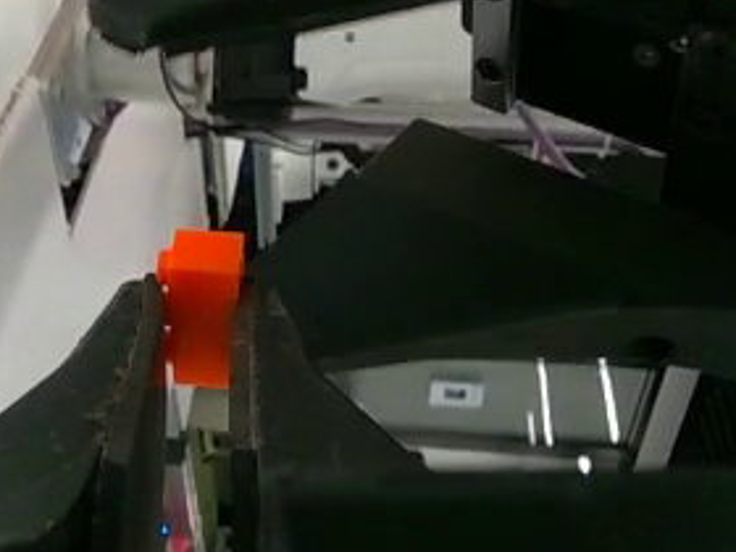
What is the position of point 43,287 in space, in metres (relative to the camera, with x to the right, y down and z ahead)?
(-0.194, 0.007, 0.602)

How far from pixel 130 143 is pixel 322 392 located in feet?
2.41

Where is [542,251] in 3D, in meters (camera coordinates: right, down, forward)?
(0.031, -0.005, 0.189)

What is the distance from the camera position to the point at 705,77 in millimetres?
181

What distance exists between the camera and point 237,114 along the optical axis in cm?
64.4

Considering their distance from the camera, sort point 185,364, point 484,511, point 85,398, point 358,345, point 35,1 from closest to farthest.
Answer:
point 484,511 < point 85,398 < point 185,364 < point 358,345 < point 35,1

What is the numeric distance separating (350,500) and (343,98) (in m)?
0.58

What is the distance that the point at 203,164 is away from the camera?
1167mm

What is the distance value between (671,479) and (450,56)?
564 mm

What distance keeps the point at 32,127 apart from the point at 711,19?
18.26 inches

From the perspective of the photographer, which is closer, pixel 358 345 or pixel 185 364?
pixel 185 364

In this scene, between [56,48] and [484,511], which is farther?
[56,48]

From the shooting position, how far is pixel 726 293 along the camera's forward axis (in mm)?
181

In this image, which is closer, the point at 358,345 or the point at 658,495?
the point at 658,495

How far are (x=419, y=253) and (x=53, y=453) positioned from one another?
0.373 ft

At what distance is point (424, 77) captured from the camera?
586 mm

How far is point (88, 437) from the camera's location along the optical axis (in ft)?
0.29

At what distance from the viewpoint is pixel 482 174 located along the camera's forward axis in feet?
0.67

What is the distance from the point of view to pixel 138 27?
12.4 centimetres

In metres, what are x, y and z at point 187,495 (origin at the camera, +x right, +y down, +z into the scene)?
(-0.184, 0.222, 1.054)

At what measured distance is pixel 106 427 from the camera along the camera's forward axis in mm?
91

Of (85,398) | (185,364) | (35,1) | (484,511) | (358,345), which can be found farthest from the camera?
(35,1)

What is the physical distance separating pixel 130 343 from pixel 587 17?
0.386 feet
